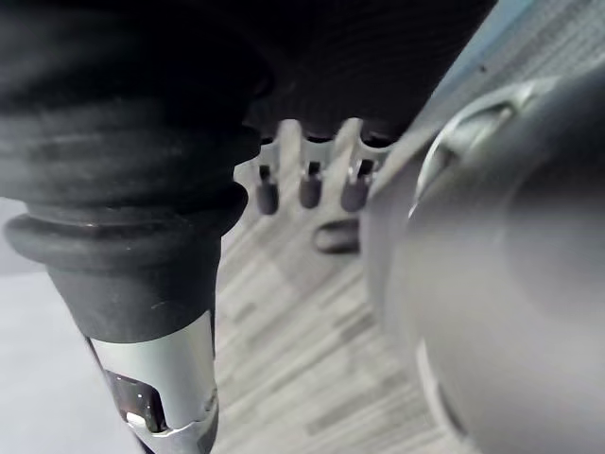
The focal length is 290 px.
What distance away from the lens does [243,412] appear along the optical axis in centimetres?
73.9

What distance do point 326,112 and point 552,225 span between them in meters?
0.106

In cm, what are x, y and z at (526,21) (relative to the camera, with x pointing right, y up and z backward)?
(35.5, 32.8, -42.2)

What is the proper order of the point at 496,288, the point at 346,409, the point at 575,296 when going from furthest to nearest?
the point at 346,409, the point at 496,288, the point at 575,296

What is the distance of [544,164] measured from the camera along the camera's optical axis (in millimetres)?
120

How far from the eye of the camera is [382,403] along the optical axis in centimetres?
54.9

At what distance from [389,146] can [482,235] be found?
0.222 feet

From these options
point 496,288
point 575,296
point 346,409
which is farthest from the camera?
point 346,409

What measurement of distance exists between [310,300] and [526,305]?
499 millimetres

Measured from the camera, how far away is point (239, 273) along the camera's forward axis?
2.294ft

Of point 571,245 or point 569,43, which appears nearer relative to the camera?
point 571,245

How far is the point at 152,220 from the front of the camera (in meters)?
0.046

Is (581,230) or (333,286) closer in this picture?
(581,230)

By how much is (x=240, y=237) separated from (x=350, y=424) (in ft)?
1.530

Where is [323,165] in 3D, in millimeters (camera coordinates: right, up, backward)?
(16, 36, -142)

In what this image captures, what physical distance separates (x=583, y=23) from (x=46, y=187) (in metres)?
0.647

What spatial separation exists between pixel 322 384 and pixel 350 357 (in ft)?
0.307

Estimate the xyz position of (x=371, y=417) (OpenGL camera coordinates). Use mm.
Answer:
(155, -353, -562)

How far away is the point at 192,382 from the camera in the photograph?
0.213ft

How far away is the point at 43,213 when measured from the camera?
1.78 inches

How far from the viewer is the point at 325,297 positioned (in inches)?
22.97

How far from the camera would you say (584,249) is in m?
0.103

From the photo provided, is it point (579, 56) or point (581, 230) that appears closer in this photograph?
point (581, 230)
